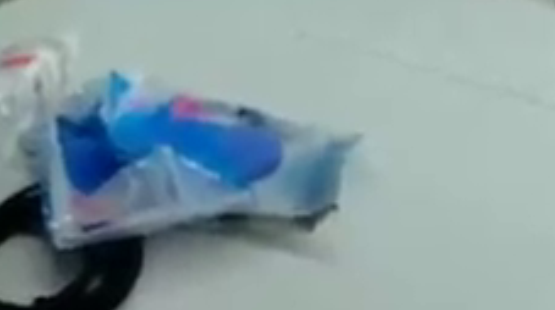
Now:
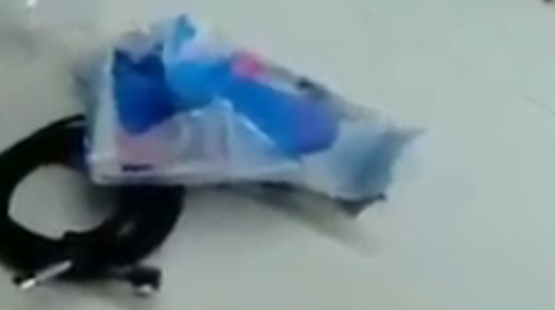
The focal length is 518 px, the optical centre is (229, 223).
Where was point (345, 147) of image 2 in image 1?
[291, 166]
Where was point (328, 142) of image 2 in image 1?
[274, 165]
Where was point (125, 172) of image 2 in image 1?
[85, 232]
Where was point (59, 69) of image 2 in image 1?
[14, 141]
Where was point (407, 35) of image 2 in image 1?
[347, 46]
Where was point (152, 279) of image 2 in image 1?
out of view
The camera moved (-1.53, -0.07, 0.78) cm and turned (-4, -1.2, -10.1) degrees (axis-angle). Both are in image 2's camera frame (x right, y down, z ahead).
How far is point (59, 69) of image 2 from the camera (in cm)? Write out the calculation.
In image 1: (14, 141)
Lens distortion: too large to triangulate
Depth ~ 34.7 cm
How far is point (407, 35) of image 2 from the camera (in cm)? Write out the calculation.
In image 1: (347, 46)
Lens distortion: too large to triangulate
Depth ~ 49.4 cm
